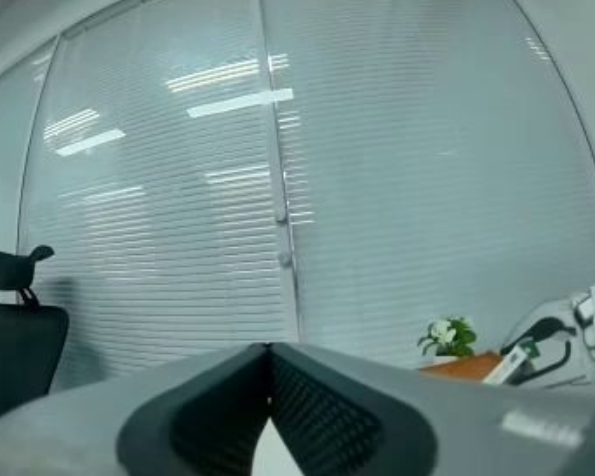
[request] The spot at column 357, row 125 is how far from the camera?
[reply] The spot at column 357, row 125 sits 68.8 centimetres from the camera.
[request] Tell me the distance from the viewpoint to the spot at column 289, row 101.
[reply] The scene depth at the spot at column 289, row 101 is 69.8 centimetres.
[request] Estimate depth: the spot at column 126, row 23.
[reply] From where the picture was taken, the spot at column 126, row 23 is about 75.9 centimetres away.
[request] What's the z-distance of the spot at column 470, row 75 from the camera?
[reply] From the lens, the spot at column 470, row 75 is about 67.9 centimetres away.
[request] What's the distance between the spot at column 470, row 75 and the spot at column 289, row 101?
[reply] The straight-line distance between the spot at column 470, row 75 and the spot at column 289, row 101 is 59.0 centimetres.
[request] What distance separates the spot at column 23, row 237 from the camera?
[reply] Measured from the camera, the spot at column 23, row 237 is 72.2 centimetres away.
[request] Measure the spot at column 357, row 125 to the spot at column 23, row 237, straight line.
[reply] The Euclidean distance from the spot at column 357, row 125 to the spot at column 23, row 237 measures 130.4 centimetres.
